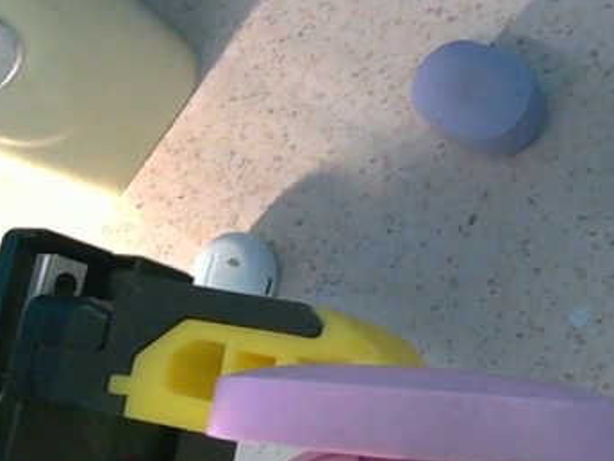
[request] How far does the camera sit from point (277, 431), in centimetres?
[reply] 8.0 cm
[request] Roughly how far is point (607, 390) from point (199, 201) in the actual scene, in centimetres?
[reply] 24.8 cm
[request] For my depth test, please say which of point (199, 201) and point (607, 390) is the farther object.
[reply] point (199, 201)
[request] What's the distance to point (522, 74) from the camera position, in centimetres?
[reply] 27.9 cm
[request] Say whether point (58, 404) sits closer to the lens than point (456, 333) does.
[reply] yep
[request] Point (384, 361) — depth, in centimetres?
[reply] 11.9 cm
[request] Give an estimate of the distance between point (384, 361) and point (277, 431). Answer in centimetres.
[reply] 4.2 cm
